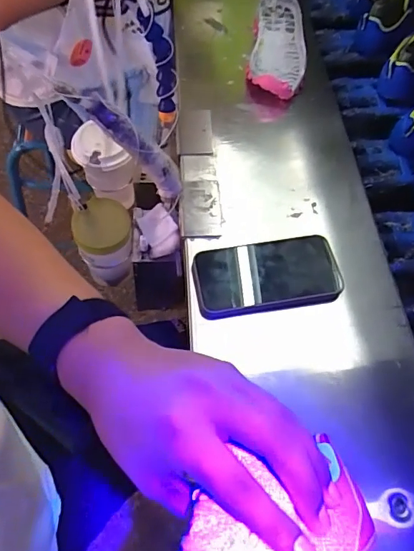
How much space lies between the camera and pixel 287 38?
2.402 feet

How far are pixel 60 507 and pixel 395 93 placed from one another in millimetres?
769

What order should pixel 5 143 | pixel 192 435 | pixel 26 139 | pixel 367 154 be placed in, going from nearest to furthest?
pixel 192 435 < pixel 367 154 < pixel 26 139 < pixel 5 143

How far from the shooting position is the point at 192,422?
22.5 cm

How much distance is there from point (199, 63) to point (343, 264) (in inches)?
18.26

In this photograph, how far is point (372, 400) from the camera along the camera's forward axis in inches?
20.36

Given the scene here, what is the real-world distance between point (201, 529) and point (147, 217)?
0.437m

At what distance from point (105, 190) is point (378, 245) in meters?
0.400

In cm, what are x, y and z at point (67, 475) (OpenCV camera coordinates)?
(-14.9, 21.3, 49.3)

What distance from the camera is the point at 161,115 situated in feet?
2.070

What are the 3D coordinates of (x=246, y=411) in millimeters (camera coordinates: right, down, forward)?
(20, 69, 232)

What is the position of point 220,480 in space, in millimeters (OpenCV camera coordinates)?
(6, 97, 220)

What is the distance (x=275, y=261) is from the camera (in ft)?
1.710

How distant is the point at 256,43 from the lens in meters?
0.702

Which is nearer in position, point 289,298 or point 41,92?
point 289,298

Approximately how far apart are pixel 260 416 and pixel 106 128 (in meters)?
0.351

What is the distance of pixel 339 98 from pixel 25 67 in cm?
54.6

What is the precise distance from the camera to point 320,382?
53.3 centimetres

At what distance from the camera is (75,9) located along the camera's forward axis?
2.373 ft

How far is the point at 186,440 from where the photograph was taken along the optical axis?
223 millimetres

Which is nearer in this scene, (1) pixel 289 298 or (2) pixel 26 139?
(1) pixel 289 298

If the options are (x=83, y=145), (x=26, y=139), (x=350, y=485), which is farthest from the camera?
(x=26, y=139)

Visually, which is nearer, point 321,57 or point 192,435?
point 192,435
